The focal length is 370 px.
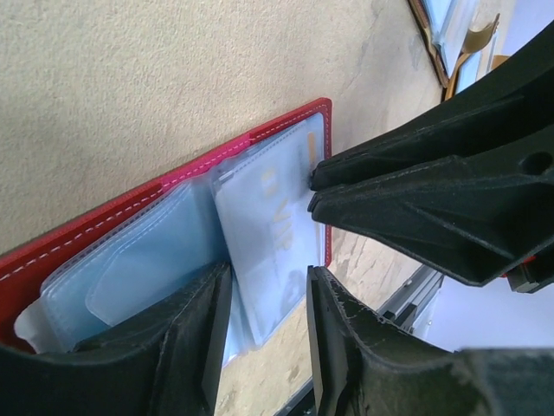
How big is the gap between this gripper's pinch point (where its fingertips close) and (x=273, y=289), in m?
0.027

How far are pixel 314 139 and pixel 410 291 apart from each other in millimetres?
395

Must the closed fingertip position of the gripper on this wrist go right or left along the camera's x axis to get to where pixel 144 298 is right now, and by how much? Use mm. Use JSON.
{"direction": "left", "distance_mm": 38}

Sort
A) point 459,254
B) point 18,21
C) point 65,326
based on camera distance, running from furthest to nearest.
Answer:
point 459,254, point 65,326, point 18,21

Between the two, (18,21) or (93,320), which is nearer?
(18,21)

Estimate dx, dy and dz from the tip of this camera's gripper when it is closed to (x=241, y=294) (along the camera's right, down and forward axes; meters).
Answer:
(-0.011, 0.010, 0.004)

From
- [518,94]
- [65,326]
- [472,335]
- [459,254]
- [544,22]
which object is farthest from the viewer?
[472,335]

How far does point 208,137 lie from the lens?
13.0 centimetres

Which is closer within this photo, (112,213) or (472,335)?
(112,213)

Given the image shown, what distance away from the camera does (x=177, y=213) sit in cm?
12.2

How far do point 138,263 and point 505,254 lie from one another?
0.446ft

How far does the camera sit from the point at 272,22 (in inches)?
5.42

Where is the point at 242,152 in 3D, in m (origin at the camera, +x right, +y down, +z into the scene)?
(-0.013, -0.021, 0.142)

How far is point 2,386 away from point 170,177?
0.294 ft

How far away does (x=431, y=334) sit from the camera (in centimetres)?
71.6

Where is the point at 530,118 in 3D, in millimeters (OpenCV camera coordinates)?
(94, -33, 135)

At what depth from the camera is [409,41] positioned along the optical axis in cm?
24.6

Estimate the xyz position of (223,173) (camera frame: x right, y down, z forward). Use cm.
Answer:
(-1.8, -1.2, 13.0)

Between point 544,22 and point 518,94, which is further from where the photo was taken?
point 544,22

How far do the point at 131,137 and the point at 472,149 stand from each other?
0.125 m

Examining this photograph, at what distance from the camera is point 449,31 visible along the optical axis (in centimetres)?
27.6

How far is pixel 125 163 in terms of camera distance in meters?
0.108

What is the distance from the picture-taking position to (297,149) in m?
0.163

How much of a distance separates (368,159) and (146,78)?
90mm

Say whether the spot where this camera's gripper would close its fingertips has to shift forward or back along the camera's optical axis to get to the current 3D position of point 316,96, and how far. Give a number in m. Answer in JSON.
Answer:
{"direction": "forward", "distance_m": 0.028}

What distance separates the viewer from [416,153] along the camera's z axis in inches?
5.84

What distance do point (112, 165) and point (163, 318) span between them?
0.150 ft
